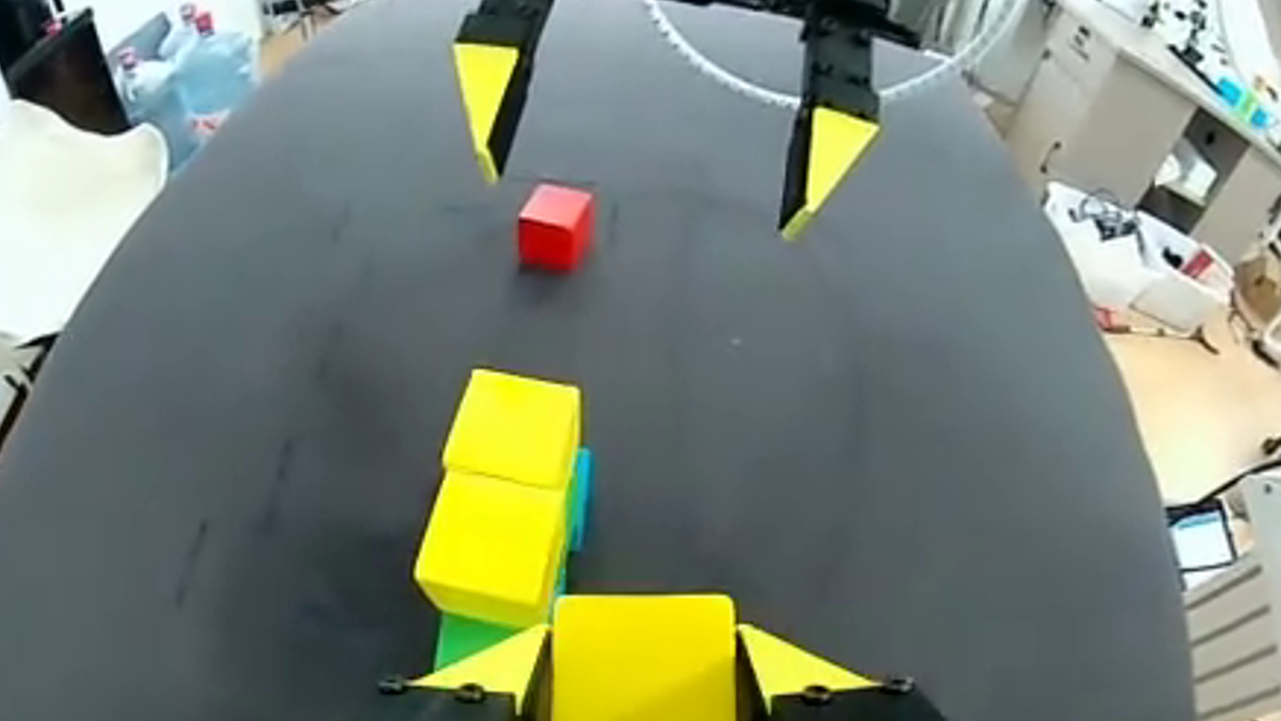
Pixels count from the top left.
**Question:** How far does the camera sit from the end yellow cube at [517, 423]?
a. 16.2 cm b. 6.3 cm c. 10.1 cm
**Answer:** a.

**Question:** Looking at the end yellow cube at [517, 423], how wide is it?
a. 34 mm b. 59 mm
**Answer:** a.

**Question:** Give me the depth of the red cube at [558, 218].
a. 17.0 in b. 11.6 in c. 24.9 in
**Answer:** b.

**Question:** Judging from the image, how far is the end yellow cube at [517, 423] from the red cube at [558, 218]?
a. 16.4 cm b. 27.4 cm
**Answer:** a.

